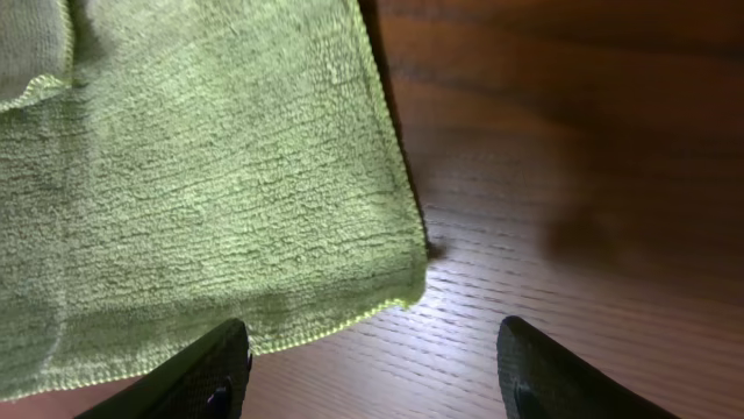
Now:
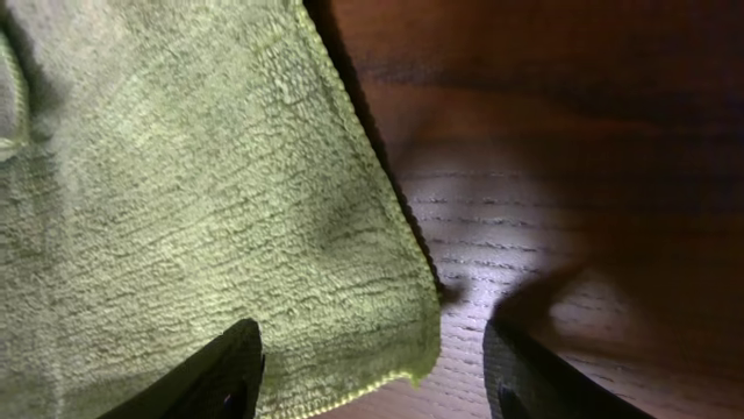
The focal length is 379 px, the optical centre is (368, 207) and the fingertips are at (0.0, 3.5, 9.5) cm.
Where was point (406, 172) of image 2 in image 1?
[415, 150]
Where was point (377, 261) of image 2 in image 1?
[381, 219]
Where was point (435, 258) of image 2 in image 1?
[427, 221]
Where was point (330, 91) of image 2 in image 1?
[368, 79]
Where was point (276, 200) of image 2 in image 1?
[307, 160]
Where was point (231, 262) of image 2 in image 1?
[256, 209]
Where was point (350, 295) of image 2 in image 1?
[354, 246]
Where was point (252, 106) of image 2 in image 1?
[304, 81]
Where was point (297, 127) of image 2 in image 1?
[338, 103]
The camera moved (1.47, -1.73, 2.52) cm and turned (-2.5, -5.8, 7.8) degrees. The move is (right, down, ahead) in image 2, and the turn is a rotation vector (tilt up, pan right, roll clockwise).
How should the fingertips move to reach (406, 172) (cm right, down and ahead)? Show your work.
Same point in image 1: (415, 150)
Lens distortion: small
Corrected for the turn = (415, 150) rotated by (2.5, 5.8, -7.8) degrees = (445, 123)
Parallax in y = 123 - 172 = -49 px
Pixels from centre = 123 - 207 = -84 px
Depth = (focal length * move down - pixels from centre * move ahead) / parallax = (379 * (-1.73) - (-84) * 2.52) / (-49) = (-655.67 - (-211.68)) / (-49) = -443.99 / (-49) = 9.1 cm
Right of the camera = (x - centre x) * depth / focal length = (406 - 368) * 9.1 / 379 = 0.9 cm
Down from the camera = (y - centre y) * depth / focal length = (172 - 207) * 9.1 / 379 = -0.8 cm
From the fingertips = (right, down, depth) - fingertips = (0.9, -0.8, 9.1) - (0.0, 3.5, 9.5) = (0.9, -4.3, -0.4) cm
Is that point where the fingertips would close? no
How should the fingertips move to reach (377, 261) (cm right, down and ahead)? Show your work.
Same point in image 1: (381, 219)
Lens distortion: small
Corrected for the turn = (381, 219) rotated by (2.5, 5.8, -7.8) degrees = (420, 198)
Parallax in y = 198 - 261 = -63 px
Pixels from centre = 198 - 207 = -9 px
Depth = (focal length * move down - pixels from centre * move ahead) / parallax = (379 * (-1.73) - (-9) * 2.52) / (-63) = (-655.67 - (-22.68)) / (-63) = -632.99 / (-63) = 10.0 cm
Right of the camera = (x - centre x) * depth / focal length = (377 - 368) * 10.0 / 379 = 0.2 cm
Down from the camera = (y - centre y) * depth / focal length = (261 - 207) * 10.0 / 379 = 1.4 cm
From the fingertips = (right, down, depth) - fingertips = (0.2, 1.4, 10.0) - (0.0, 3.5, 9.5) = (0.2, -2.1, 0.5) cm
Is that point where the fingertips would close? maybe
